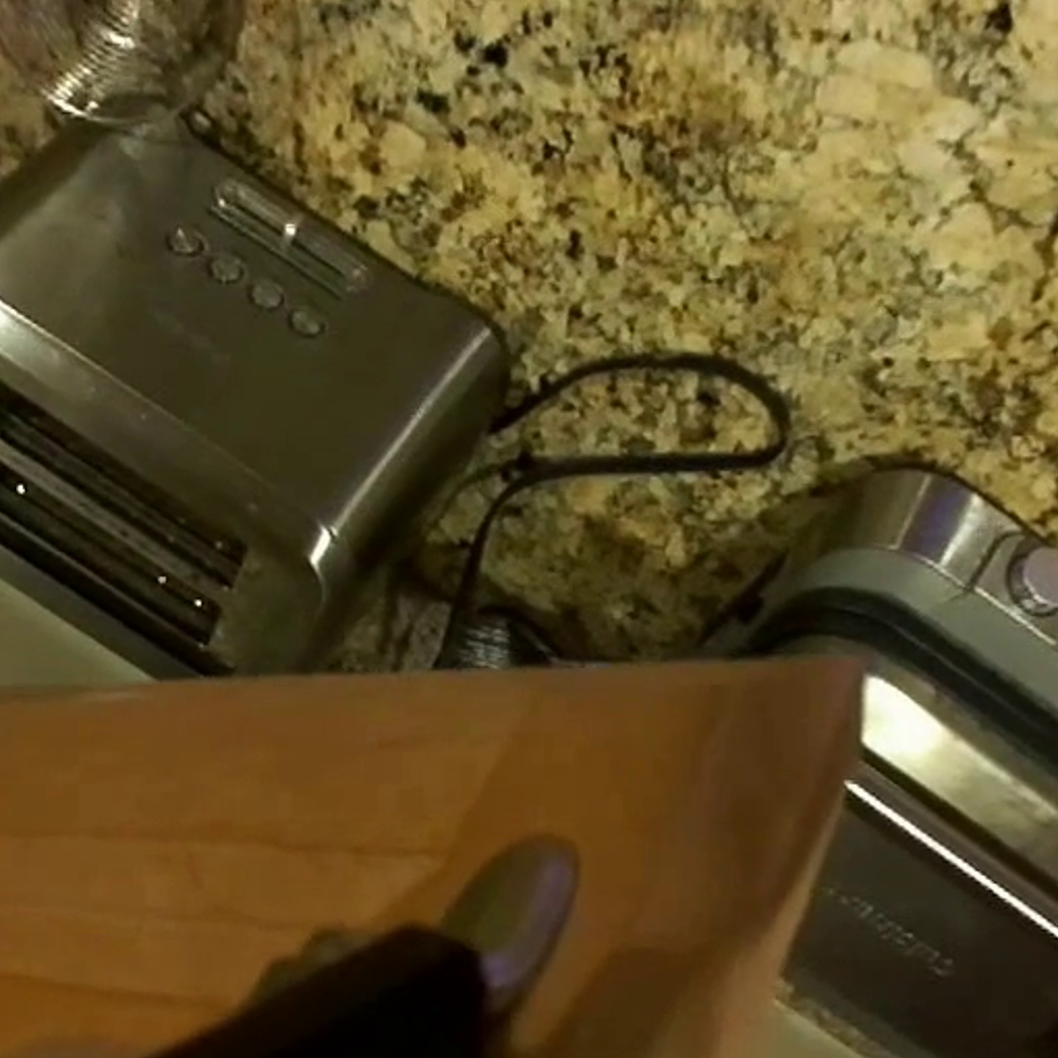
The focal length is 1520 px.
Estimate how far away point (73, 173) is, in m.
0.749
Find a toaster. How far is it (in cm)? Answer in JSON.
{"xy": [189, 399], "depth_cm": 71.1}
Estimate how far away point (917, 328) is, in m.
0.715
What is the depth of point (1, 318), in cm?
69.6
